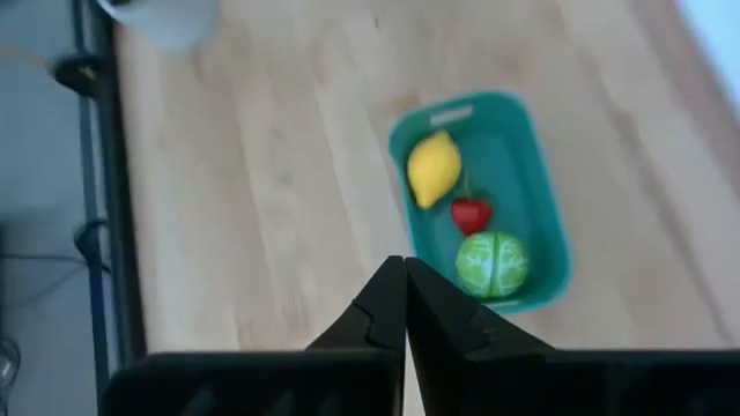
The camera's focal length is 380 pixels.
In this photo, which way must the green ball travel vertically to reach the teal tub at 483,119: up or down? up
I need to know whether the green ball is narrow enough for fingers that open to 3 cm. Is it? No
Picture the camera frozen in place: which way must the green ball move to reach the horizontal centre of the image? left
Horizontal centring check: should the teal tub at 483,119 move left or right, with the camera held still? left
In terms of width, is the lemon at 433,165 smaller than 7.3 cm? Yes
Determine whether the lemon is down or up from the green ball in the image. up
